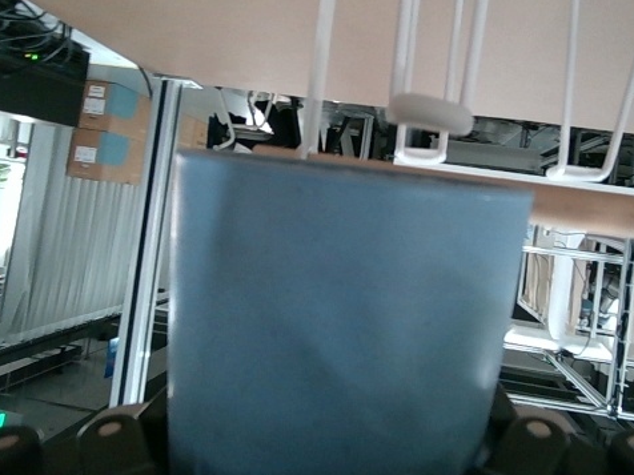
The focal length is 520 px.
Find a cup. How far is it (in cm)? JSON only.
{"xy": [341, 319], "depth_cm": 8.9}
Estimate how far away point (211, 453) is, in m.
0.097
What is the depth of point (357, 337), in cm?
9.0
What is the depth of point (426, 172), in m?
0.089
